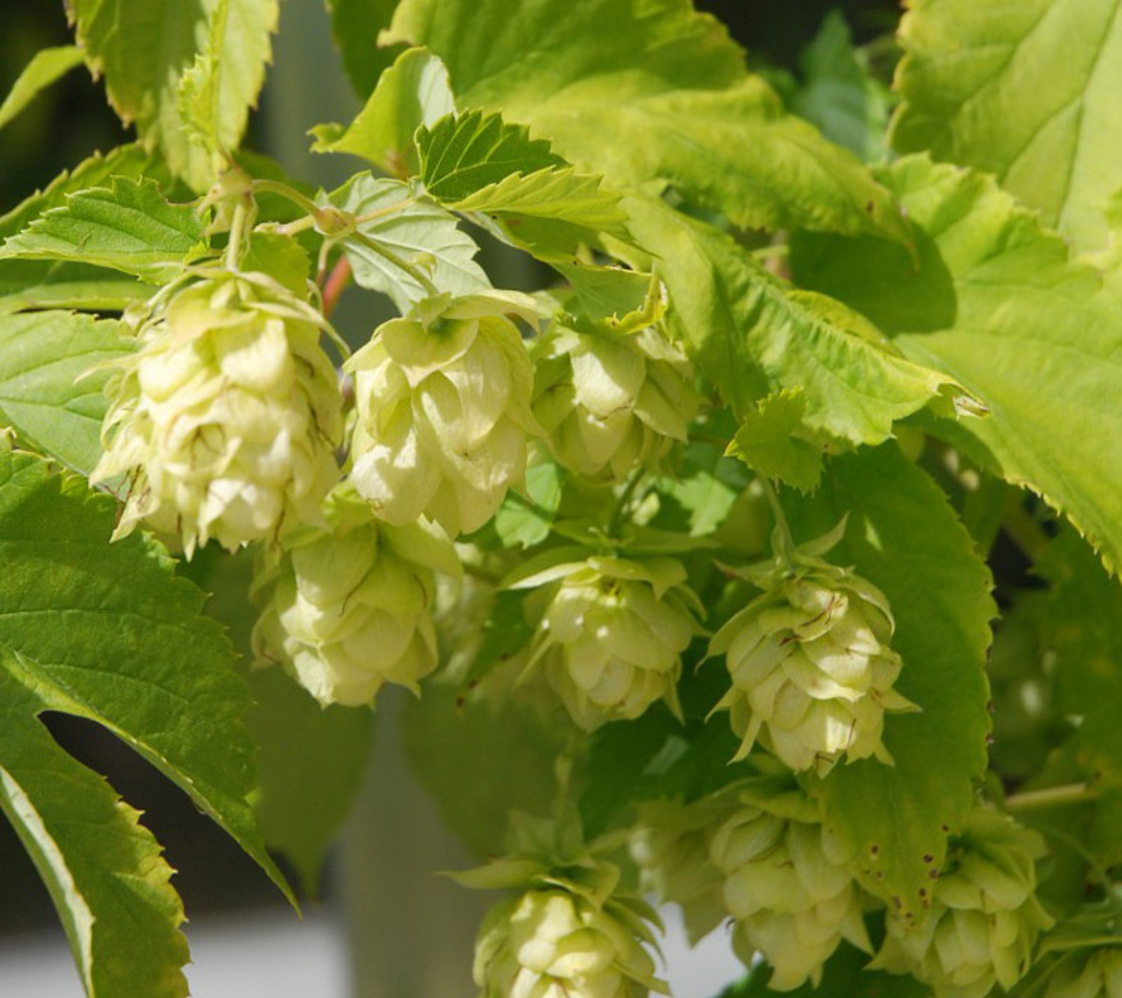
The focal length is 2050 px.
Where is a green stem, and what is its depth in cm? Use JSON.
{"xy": [1050, 798], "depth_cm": 38.1}
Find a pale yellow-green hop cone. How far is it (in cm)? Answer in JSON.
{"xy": [225, 415], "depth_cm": 26.2}
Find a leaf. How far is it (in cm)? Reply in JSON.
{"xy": [931, 669], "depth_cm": 33.3}
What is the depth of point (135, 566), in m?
0.316
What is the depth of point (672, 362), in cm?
31.5
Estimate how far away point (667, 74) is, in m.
0.375
